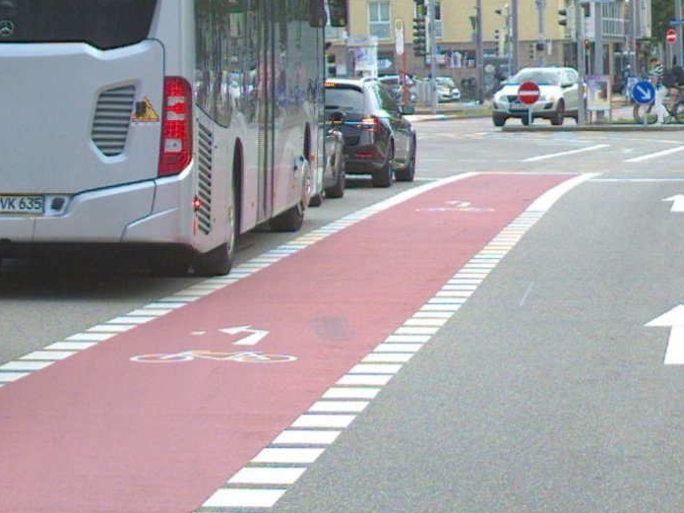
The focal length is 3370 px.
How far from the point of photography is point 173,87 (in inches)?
910

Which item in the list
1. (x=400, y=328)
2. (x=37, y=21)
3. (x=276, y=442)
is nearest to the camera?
(x=276, y=442)

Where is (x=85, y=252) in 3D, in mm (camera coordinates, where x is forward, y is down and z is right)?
(24640, -32, -1860)

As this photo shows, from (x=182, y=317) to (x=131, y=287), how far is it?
3.25m

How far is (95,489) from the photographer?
41.2ft

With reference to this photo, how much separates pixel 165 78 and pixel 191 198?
84 centimetres

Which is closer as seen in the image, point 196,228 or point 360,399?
point 360,399

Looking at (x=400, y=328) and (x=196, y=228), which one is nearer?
(x=400, y=328)

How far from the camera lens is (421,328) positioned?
20.7 m

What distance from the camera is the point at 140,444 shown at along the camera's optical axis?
556 inches

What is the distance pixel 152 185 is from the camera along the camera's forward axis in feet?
76.2

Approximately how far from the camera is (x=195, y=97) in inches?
910

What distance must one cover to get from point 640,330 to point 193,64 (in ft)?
13.9

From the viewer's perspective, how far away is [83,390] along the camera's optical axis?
54.6ft

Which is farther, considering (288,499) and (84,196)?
(84,196)

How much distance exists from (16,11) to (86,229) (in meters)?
1.56

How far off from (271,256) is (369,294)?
16.2 feet

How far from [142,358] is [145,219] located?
477 cm

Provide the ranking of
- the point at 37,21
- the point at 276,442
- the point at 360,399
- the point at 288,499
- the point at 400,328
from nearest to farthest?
the point at 288,499 → the point at 276,442 → the point at 360,399 → the point at 400,328 → the point at 37,21

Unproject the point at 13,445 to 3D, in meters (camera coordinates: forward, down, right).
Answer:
(14.15, 0.77, -1.36)

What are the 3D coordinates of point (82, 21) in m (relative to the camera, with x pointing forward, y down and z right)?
(23.17, -1.60, -1.77)

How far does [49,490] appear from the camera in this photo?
41.1 feet

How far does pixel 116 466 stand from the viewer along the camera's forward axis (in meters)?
13.4
